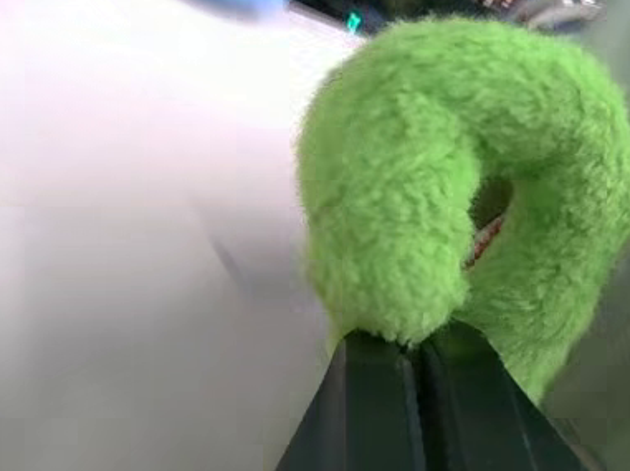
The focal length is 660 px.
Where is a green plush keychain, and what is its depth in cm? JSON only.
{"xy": [475, 180], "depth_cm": 8.4}
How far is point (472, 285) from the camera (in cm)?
9.3
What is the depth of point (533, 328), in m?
0.095
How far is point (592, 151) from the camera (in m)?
0.085
